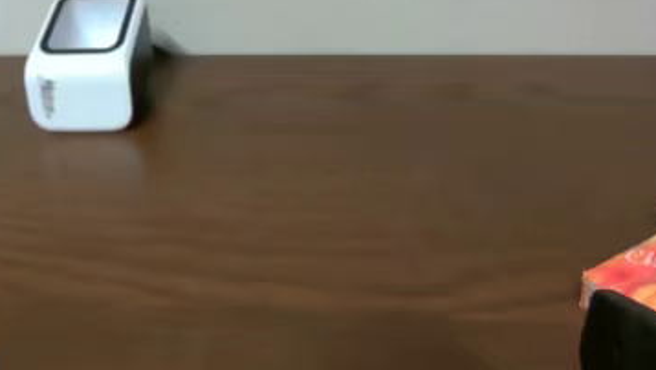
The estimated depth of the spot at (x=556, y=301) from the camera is 33.9 cm.
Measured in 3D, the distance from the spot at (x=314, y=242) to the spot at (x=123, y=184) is 15.2 cm.
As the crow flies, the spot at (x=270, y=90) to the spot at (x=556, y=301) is 31.4 cm.
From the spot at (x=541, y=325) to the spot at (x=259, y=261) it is 15.8 cm.
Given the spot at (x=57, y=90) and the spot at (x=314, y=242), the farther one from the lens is the spot at (x=57, y=90).
